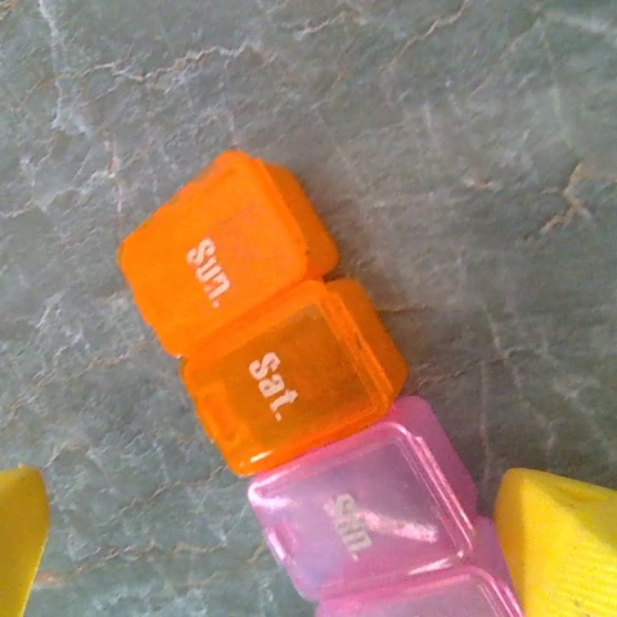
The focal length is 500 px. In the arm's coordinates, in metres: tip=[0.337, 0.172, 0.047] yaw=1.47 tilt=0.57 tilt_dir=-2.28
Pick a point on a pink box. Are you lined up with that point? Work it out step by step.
Pink box: at (372, 510)
Going straight down, the gripper lands at: (291, 474)
Error right in the image ~ 0.016 m
Error up in the image ~ -0.003 m
Image right, in the arm's axes = (cos(yaw), sin(yaw)) = (cos(1.47), sin(1.47)) = (0.101, 0.995)
Image up, in the arm's axes = (-sin(yaw), cos(yaw)) = (-0.995, 0.101)
Move = error right * image right + error up * image up = 0.016 * (0.101, 0.995) + (-0.003) * (-0.995, 0.101) = (0.005, 0.016) m
New position = tip + move = (0.337, 0.172) + (0.005, 0.016) = (0.342, 0.188) m
Length of the move = sqrt(0.005**2 + 0.016**2) = 0.017 m
Lined up (within 0.02 m)? 0.017 < 0.02, so yes
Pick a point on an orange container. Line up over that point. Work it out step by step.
Orange container: at (241, 234)
Going straight down, the gripper lands at: (291, 474)
Error right in the image ~ -0.010 m
Error up in the image ~ 0.048 m
Image right, in the arm's axes = (cos(yaw), sin(yaw)) = (cos(1.47), sin(1.47)) = (0.101, 0.995)
Image up, in the arm's axes = (-sin(yaw), cos(yaw)) = (-0.995, 0.101)
Move = error right * image right + error up * image up = -0.010 * (0.101, 0.995) + 0.048 * (-0.995, 0.101) = (-0.049, -0.005) m
New position = tip + move = (0.337, 0.172) + (-0.049, -0.005) = (0.288, 0.167) m
Length of the move = sqrt((-0.049)**2 + (-0.005)**2) = 0.049 m
Lined up before the move (within 0.02 m)? 0.049 >= 0.02, so no
